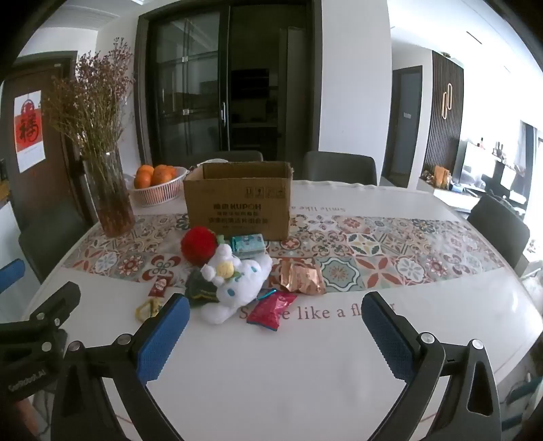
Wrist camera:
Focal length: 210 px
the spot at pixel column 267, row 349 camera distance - 26.8 cm
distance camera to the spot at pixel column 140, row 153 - 151.9 cm
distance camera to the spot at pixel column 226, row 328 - 29.7 cm
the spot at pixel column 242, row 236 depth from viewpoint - 45.7 cm
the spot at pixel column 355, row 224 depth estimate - 55.9 cm
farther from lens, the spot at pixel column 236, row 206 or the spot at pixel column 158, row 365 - the spot at pixel column 236, row 206
